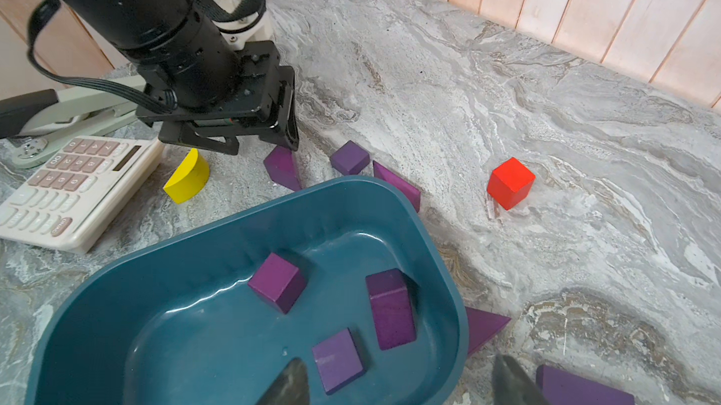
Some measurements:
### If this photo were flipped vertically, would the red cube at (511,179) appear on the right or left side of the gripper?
right

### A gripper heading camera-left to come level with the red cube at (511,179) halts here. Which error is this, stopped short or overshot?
overshot

